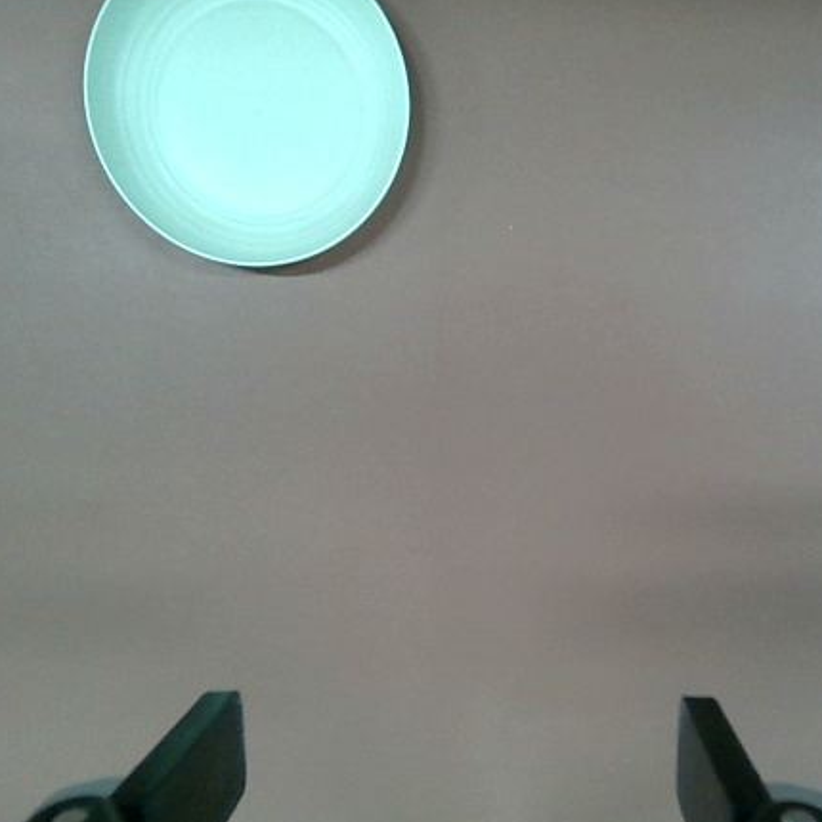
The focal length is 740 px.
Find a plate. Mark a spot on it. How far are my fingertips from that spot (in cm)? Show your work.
Where the fingertips would meet: pixel (468, 710), depth ≈ 16.4 cm
Plate: pixel (247, 102), depth ≈ 53.6 cm
Ahead = object depth - fingertip depth = 53.6 - 16.4 = 37.2 cm
Right of the fingertips ≈ -18.6 cm
Down from the fingertips ≈ -30.7 cm
Distance = sqrt(ahead^2 + right^2 + down^2) = sqrt(37.2^2 + (-18.6)^2 + (-30.7)^2) = 51.7 cm
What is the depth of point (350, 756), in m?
0.63
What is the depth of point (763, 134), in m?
0.56
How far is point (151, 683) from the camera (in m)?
0.61
